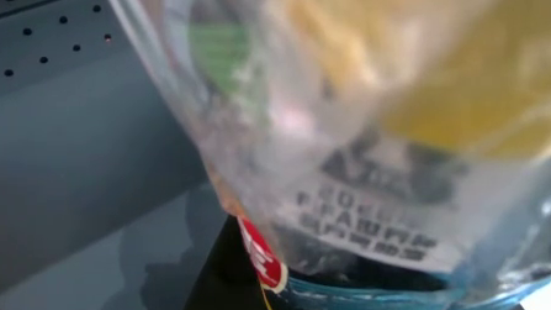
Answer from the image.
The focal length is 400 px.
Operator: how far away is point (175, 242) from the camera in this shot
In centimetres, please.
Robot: 24.0
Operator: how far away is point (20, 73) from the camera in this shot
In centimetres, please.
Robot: 30.1
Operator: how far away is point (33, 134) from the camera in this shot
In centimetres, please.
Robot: 27.9
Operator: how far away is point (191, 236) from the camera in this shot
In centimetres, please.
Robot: 24.3
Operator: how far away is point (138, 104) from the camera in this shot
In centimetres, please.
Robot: 30.2
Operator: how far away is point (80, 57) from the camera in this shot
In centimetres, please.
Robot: 32.0
